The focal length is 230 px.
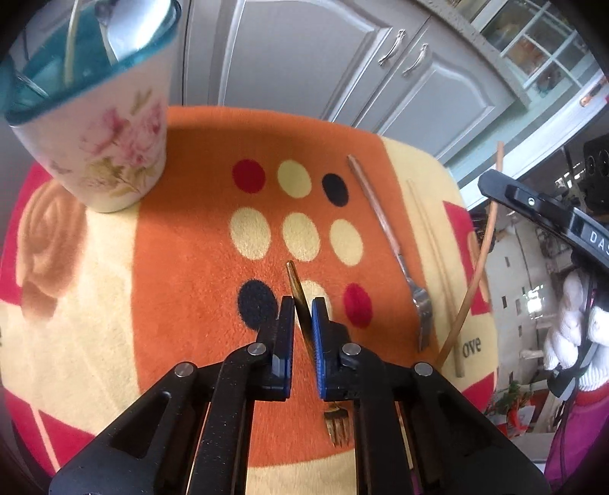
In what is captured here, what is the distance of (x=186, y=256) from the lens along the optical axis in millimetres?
149

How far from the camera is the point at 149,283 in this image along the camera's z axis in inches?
5.26

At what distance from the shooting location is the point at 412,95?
46.2 cm

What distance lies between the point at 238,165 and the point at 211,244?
0.248ft

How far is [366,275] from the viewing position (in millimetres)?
191

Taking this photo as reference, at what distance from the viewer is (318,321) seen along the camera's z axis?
0.326ft

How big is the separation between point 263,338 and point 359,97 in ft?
1.917

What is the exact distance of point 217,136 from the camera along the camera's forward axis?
193mm

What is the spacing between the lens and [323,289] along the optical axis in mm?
174

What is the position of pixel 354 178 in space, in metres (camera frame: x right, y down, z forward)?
(0.055, -0.073, 0.229)

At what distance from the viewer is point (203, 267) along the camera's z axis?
151 mm

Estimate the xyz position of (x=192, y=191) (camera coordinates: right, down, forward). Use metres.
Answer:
(-0.086, -0.046, 0.167)

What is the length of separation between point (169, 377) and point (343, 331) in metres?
0.071

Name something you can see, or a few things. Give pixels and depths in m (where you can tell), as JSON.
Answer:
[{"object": "floral cup", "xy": [110, 144]}, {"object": "gold fork", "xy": [300, 304], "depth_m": 0.119}]

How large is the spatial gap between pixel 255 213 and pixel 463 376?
10.91 inches

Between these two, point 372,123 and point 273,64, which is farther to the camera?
point 372,123

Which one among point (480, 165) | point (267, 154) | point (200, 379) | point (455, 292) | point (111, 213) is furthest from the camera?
point (480, 165)
